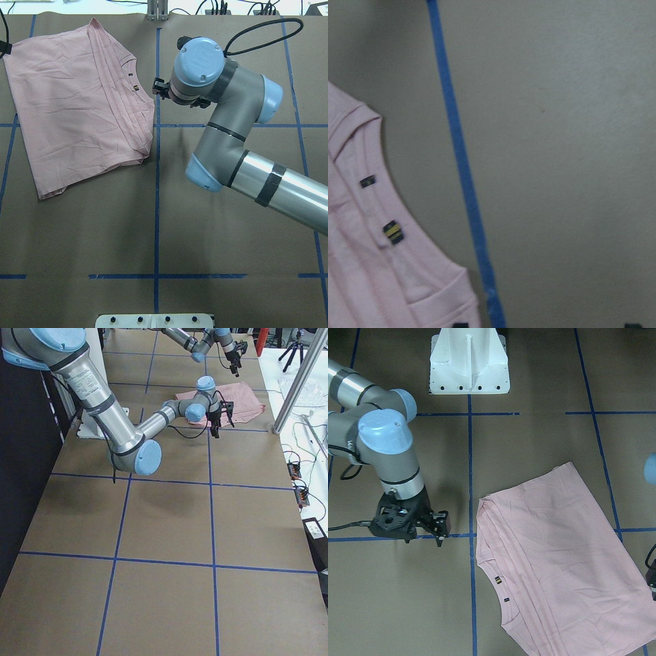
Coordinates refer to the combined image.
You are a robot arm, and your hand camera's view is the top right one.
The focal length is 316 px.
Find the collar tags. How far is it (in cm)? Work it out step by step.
Pixel: (392, 233)
Edges: (387, 223), (401, 240)
Span in the image = √((401 - 387)² + (240 - 223)²) = 22 px
Actual span ≈ 1.8 cm
Depth = focal length · actual span / span in the image = 316 · 1.8 / 22 = 25.9 cm
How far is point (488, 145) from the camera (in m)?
0.26
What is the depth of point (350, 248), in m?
0.25
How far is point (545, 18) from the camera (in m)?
0.29
